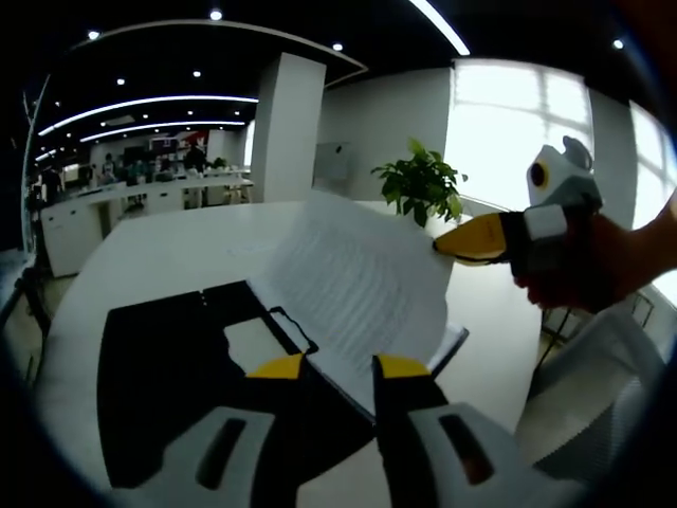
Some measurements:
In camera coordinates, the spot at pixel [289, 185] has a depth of 287 centimetres.
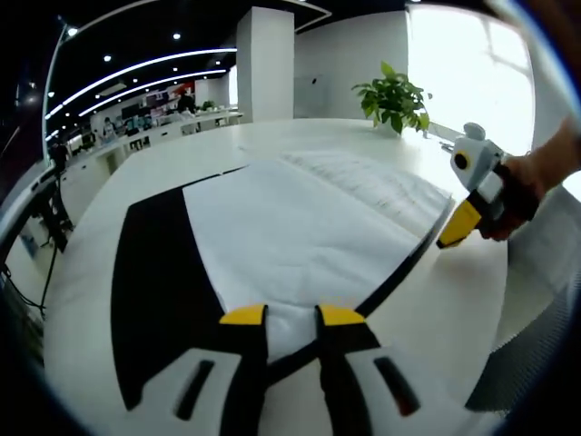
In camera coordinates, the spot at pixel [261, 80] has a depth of 223 centimetres.
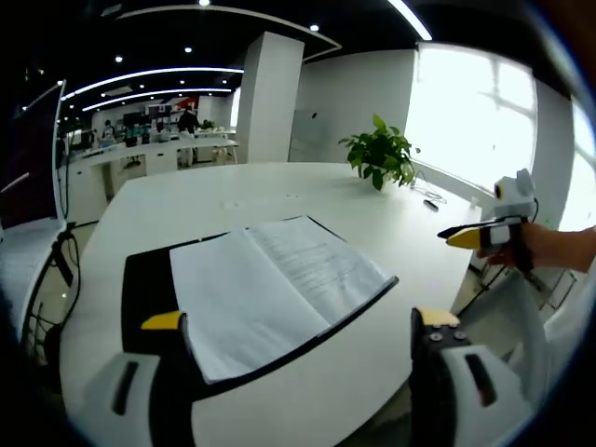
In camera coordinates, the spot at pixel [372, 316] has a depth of 28 centimetres.
